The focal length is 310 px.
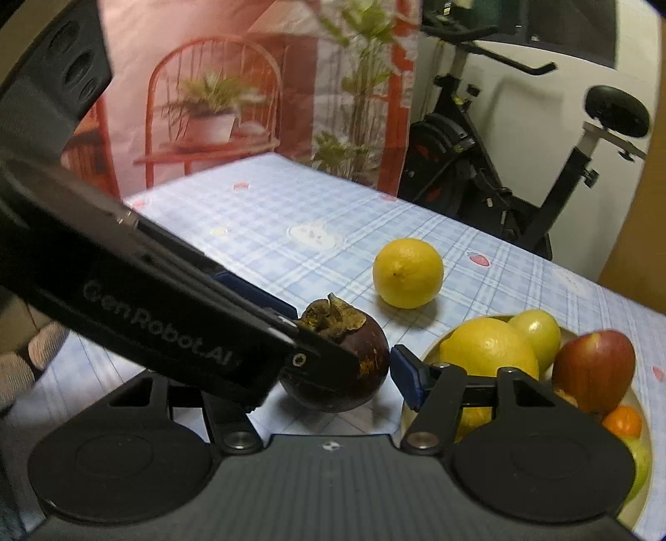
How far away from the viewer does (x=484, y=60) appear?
1.00m

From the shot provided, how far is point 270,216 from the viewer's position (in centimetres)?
37.0

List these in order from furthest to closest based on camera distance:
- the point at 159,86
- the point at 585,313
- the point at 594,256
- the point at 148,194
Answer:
the point at 594,256
the point at 159,86
the point at 148,194
the point at 585,313

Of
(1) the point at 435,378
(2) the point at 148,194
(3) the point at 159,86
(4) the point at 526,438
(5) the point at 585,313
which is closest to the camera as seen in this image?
(4) the point at 526,438

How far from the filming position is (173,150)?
2.571ft

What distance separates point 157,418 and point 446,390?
0.07m

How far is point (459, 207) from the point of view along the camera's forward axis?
109.1cm

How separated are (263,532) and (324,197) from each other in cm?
42.2

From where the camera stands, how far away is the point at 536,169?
0.98 m

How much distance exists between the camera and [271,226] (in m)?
0.35

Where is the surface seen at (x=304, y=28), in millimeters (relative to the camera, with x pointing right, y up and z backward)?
(-77, 741, -716)

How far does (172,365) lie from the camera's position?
54 millimetres

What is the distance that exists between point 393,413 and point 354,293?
114mm

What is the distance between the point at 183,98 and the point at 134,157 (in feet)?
0.74

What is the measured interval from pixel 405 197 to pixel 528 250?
613 millimetres

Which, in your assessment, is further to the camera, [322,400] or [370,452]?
[322,400]

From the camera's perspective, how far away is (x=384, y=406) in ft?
0.56

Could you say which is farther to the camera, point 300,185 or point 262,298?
point 300,185

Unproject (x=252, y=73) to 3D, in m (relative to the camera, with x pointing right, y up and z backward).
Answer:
(-0.227, 0.587, -0.749)

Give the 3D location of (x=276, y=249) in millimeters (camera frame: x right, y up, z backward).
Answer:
(-53, 24, -307)

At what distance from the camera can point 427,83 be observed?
4.112ft

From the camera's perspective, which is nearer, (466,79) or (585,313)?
(585,313)

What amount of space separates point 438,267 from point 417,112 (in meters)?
1.33
